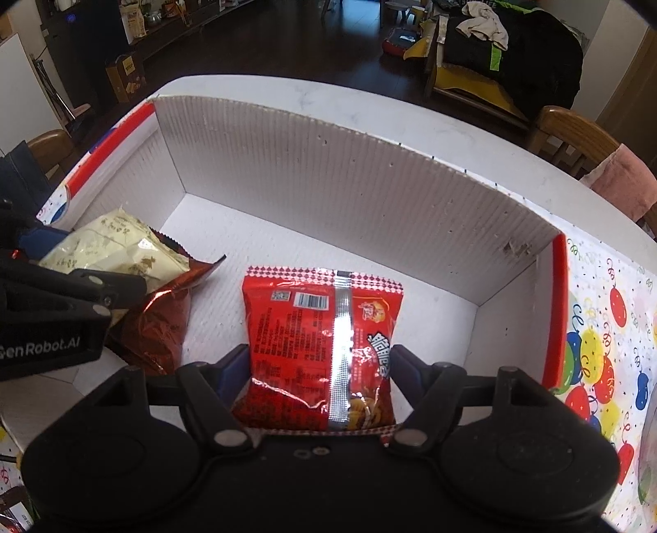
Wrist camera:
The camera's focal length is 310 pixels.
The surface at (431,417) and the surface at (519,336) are eleven centimetres apart.
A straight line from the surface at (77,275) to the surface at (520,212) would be twenty-one centimetres long.
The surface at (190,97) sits sixteen centimetres from the camera.
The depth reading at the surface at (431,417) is six centimetres.
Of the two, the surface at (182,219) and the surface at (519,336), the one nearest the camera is the surface at (519,336).
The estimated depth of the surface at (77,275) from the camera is nine centimetres.
